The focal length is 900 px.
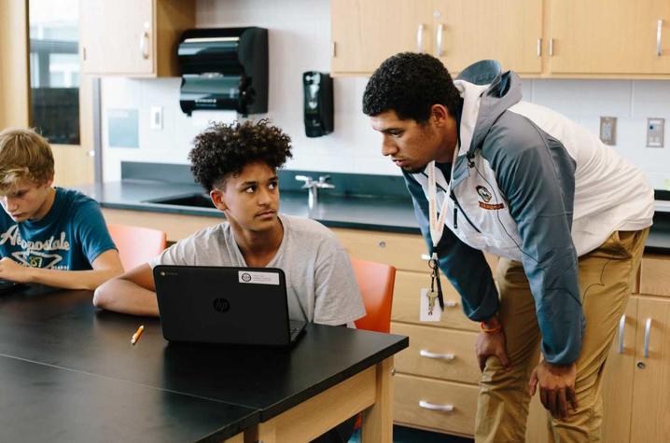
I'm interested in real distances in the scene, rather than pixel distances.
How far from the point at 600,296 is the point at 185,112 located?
2.49m

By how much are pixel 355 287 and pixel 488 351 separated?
542 millimetres

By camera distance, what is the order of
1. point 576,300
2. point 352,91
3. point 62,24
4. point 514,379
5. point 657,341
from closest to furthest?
point 576,300 < point 514,379 < point 657,341 < point 352,91 < point 62,24

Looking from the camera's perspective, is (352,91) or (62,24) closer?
(352,91)

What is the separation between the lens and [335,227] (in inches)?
136

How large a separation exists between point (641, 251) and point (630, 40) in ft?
3.56

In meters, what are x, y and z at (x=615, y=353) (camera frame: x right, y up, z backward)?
(0.95, -0.45, -3.04)

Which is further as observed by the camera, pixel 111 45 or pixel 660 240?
pixel 111 45

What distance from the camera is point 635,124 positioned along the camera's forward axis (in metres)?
3.46

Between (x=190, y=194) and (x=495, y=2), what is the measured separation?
68.3 inches

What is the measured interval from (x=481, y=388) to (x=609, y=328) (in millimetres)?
480

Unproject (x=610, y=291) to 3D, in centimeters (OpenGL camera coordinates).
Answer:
(70, -18, -227)

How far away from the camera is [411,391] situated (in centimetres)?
342

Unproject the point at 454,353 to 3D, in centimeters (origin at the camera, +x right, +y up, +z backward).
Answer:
(44, -49, -332)

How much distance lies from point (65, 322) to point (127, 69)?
229cm

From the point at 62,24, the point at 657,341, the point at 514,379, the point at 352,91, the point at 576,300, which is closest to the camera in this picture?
the point at 576,300

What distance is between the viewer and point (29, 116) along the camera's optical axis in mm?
5238

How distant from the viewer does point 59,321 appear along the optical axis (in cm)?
213

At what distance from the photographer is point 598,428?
7.57 ft

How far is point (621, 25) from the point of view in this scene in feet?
10.3

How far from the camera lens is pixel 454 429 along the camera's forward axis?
336 centimetres

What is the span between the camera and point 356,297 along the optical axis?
7.22ft
